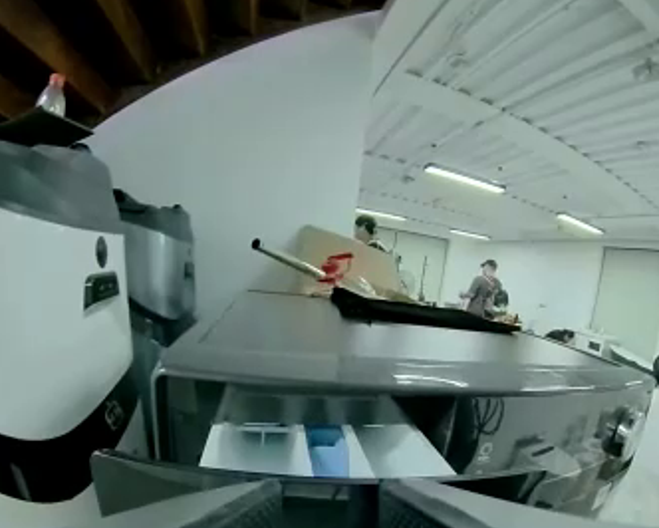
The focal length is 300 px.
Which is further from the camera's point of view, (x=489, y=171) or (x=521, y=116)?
(x=489, y=171)

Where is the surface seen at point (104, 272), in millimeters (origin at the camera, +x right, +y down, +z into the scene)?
(-392, -1, 459)

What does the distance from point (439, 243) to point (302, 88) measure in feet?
13.149

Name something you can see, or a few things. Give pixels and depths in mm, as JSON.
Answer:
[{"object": "white tray", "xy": [324, 447], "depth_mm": 167}]

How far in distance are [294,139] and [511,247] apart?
5181 millimetres

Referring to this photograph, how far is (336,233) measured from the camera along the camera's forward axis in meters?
1.679

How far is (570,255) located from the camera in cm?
451.8

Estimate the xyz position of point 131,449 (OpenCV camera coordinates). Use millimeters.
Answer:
(-423, 369, 480)

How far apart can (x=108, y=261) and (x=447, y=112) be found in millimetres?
2824

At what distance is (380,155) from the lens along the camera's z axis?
12.798 feet

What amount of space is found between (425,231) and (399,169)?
4.304 ft

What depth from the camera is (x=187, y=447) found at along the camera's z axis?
163 millimetres

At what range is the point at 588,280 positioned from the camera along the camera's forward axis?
418.9cm

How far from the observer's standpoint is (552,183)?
3.429 meters

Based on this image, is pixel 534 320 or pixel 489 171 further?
pixel 534 320

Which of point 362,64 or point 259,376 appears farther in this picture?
point 362,64

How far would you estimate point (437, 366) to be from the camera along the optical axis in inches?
9.08

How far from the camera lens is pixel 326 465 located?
0.154 metres
